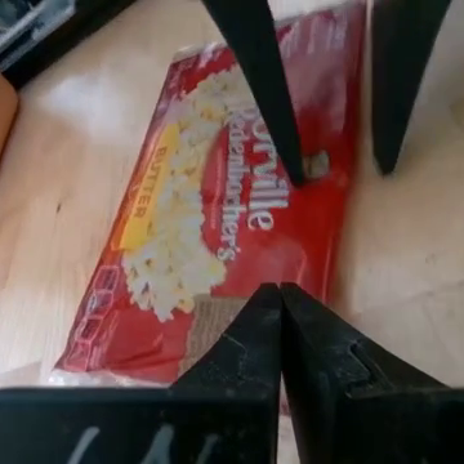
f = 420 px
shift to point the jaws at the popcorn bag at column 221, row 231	left 0.7 inches and up 0.4 inches
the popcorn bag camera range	5.5 inches
